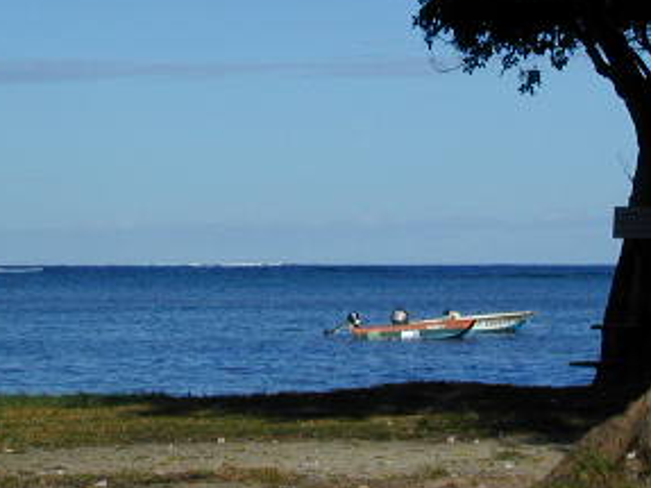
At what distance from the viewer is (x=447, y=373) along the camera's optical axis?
58698 millimetres

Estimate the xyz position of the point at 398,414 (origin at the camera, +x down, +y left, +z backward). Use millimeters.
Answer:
(2251, -958, -23920)

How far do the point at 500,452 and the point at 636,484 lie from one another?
4.43 metres

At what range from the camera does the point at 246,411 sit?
2490cm

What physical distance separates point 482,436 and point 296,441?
2101 mm

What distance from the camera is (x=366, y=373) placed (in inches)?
2357

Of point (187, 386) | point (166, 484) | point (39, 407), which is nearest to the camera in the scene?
point (166, 484)

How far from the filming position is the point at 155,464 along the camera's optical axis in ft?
57.1

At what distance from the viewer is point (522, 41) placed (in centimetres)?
2940

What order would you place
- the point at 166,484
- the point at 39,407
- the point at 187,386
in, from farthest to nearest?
the point at 187,386, the point at 39,407, the point at 166,484

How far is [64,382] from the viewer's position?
186 ft

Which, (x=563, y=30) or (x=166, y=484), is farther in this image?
(x=563, y=30)

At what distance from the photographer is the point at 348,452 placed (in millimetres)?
18493

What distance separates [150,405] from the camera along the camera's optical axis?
27.1 metres

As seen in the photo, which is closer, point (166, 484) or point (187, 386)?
point (166, 484)

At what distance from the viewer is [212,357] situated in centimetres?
7095

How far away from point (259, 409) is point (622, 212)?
22.2 feet

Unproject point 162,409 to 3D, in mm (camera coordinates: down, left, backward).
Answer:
(2401, 2370, -26058)

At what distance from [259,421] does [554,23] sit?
29.2 ft

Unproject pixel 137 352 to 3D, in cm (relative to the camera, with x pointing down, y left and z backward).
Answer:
(456, 788, -7508)

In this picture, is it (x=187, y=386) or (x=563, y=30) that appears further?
(x=187, y=386)

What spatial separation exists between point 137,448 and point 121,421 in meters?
4.24

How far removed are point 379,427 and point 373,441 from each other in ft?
5.63
